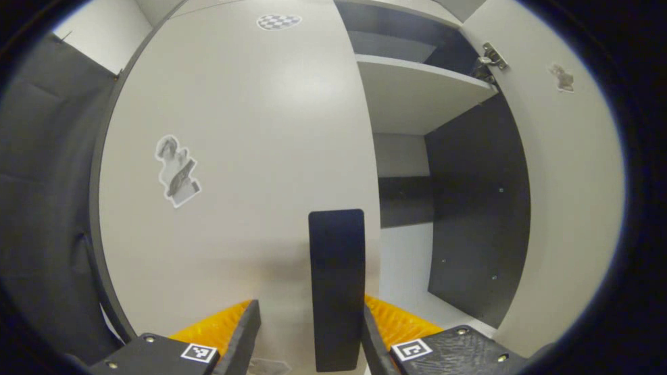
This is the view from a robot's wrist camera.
Please tell me the depth of the spot at pixel (x=148, y=171) as seen from the camera. Tell me briefly.
13.0 centimetres, roughly.
If I drew a straight line from the spot at pixel (x=237, y=223) to the spot at pixel (x=282, y=277), how long would it be? Tell me briefly.
Best guess: 5.5 centimetres.
At what distance from the camera does the spot at pixel (x=426, y=240) appear? Answer in a sentence.
The spot at pixel (x=426, y=240) sits about 49.0 centimetres away.
